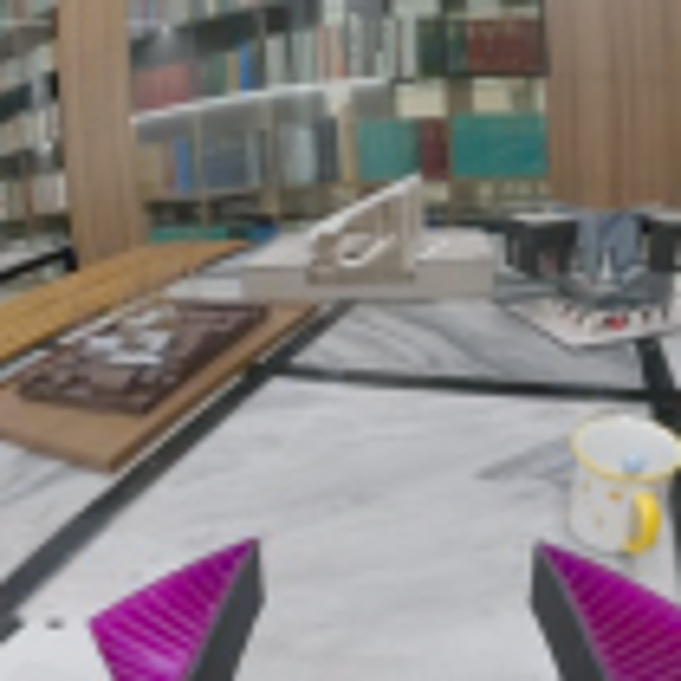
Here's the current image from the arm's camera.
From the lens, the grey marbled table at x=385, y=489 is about 0.57 meters away.
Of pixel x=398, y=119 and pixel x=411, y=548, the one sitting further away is pixel x=398, y=119.
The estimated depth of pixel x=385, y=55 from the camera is 2.42 meters.
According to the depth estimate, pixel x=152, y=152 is 3.06 meters from the camera.
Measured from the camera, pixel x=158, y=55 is 2.83 meters away.
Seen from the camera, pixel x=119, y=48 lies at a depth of 2.90 meters.
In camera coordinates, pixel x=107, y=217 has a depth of 3.33 meters.
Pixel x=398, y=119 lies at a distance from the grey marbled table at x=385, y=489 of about 2.27 meters.
